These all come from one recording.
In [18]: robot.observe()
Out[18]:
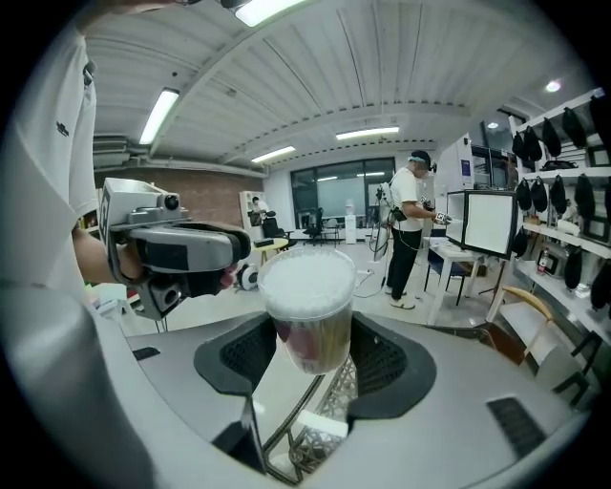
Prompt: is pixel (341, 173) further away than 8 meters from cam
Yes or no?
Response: no

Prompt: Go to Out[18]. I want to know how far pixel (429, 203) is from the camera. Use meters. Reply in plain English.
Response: As far as I can tell, pixel (429, 203) is 1.21 meters from the camera.

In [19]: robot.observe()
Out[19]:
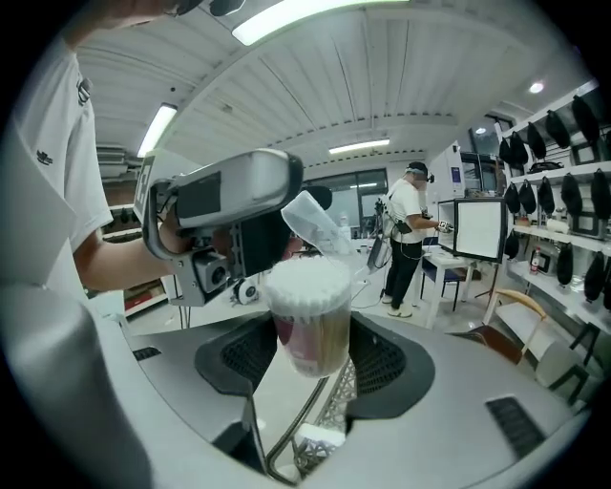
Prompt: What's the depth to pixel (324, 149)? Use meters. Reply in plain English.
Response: From the lens, pixel (324, 149) is about 3.15 meters away.

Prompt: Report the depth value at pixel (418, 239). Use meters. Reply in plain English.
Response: The camera sees pixel (418, 239) at a depth of 1.18 meters.

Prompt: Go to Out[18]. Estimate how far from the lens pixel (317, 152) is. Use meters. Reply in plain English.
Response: Pixel (317, 152) appears at a camera distance of 4.00 meters.

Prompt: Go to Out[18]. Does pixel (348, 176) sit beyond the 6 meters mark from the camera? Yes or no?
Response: no

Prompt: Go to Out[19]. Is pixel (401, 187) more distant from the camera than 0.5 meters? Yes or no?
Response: yes

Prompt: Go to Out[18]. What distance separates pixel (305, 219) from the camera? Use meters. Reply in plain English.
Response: As far as I can tell, pixel (305, 219) is 4.99 meters from the camera.

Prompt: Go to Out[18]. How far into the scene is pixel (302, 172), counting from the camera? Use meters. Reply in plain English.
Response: The image puts pixel (302, 172) at a depth of 4.63 meters.

